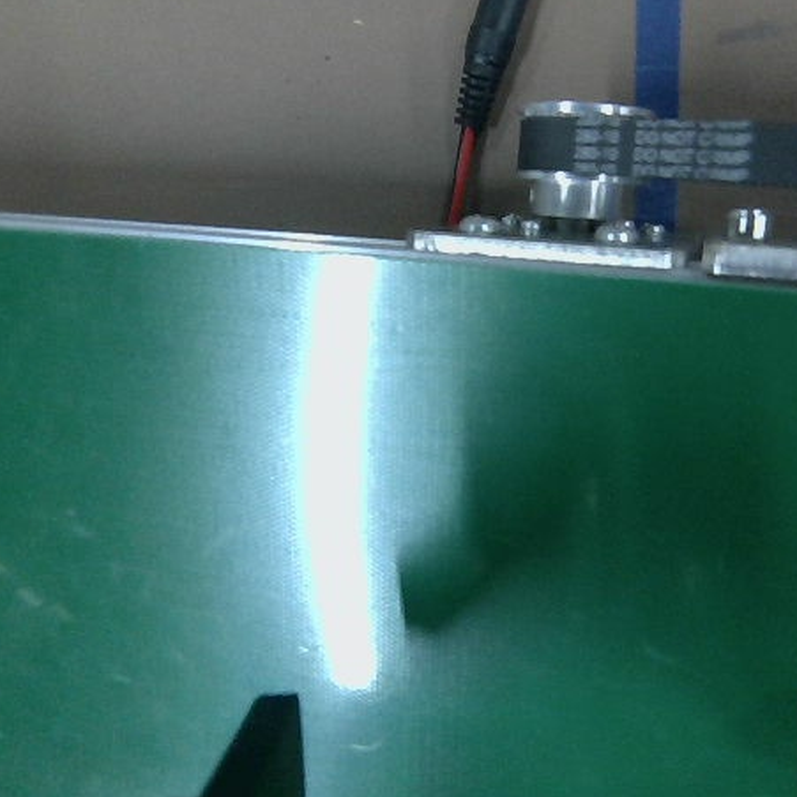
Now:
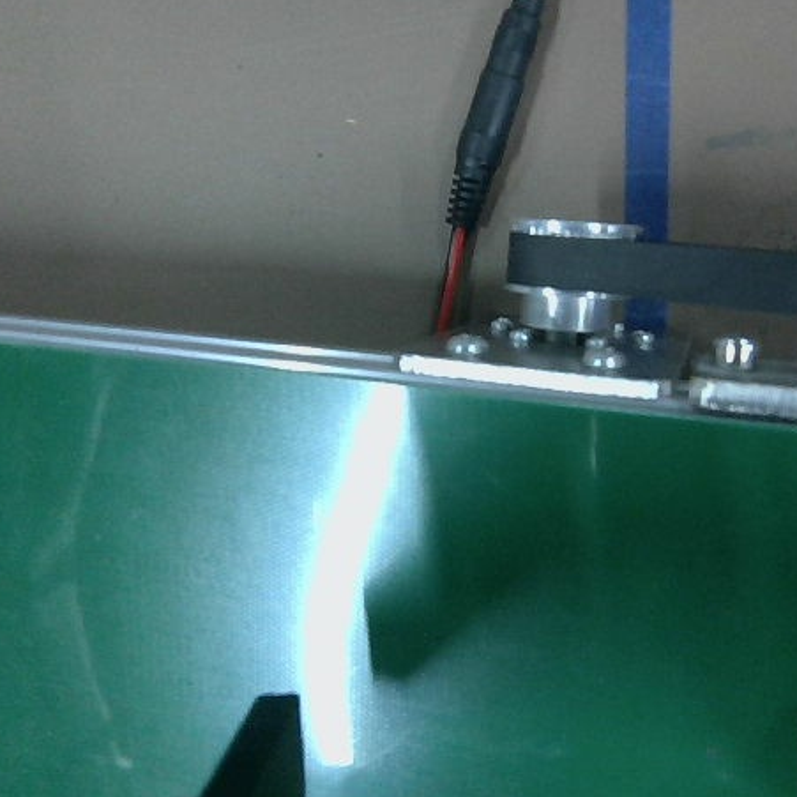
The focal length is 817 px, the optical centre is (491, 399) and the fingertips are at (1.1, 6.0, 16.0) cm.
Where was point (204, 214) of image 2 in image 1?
[209, 122]
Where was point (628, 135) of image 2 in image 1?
[638, 31]
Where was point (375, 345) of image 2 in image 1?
[386, 233]
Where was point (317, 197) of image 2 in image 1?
[325, 102]
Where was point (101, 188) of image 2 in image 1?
[103, 96]
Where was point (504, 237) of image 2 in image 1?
[514, 132]
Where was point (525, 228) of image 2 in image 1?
[538, 111]
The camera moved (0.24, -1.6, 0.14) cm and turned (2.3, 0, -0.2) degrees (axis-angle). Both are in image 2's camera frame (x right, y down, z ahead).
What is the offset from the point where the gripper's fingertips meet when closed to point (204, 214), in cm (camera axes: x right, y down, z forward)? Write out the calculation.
Match in image 1: (209, 122)
Lens distortion: small
Corrected for the turn = (209, 122) rotated by (-2.3, 0, 0.2) degrees = (213, 157)
Disparity in y = 157 - 214 = -57 px
Pixels from centre = 157 - 399 = -242 px
Depth = (focal length × move down - pixels from centre × move ahead) / disparity = (817 × (-1.6) - (-242) × 0.14) / (-57) = (-1307.2 - (-33.88)) / (-57) = -1273.32 / (-57) = 22.3 cm
Right of the camera = (x - centre x) × depth / focal length = (204 - 491) × 22.3 / 817 = -7.8 cm
Down from the camera = (y - centre y) × depth / focal length = (214 - 399) × 22.3 / 817 = -5.0 cm
Offset = (right, down, depth) - fingertips = (-7.8, -5.0, 22.3) - (1.1, 6.0, 16.0) = (-8.9, -11.0, 6.3) cm
If I closed now, would that point be between the fingertips? no
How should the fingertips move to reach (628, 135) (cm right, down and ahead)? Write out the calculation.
Match in image 1: (638, 31)
Lens distortion: small
Corrected for the turn = (638, 31) rotated by (-2.3, 0, 0.2) degrees = (637, 70)
Disparity in y = 70 - 135 = -65 px
Pixels from centre = 70 - 399 = -329 px
Depth = (focal length × move down - pixels from centre × move ahead) / disparity = (817 × (-1.6) - (-329) × 0.14) / (-65) = (-1307.2 - (-46.06)) / (-65) = -1261.14 / (-65) = 19.4 cm
Right of the camera = (x - centre x) × depth / focal length = (628 - 491) × 19.4 / 817 = 3.3 cm
Down from the camera = (y - centre y) × depth / focal length = (135 - 399) × 19.4 / 817 = -6.3 cm
Offset = (right, down, depth) - fingertips = (3.3, -6.3, 19.4) - (1.1, 6.0, 16.0) = (2.2, -12.3, 3.4) cm
If I closed now, would that point be between the fingertips? no
